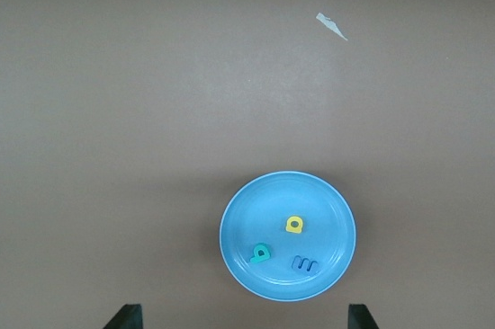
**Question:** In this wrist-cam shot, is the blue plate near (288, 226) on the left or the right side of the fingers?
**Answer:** right

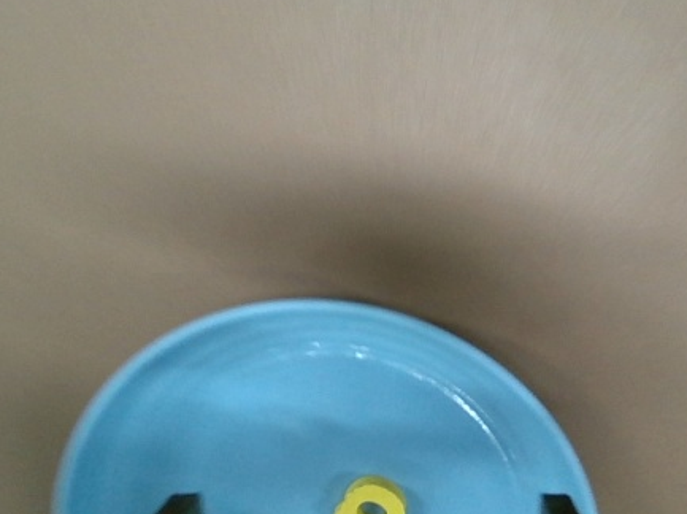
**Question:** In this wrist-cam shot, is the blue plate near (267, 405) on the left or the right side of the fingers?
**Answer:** left

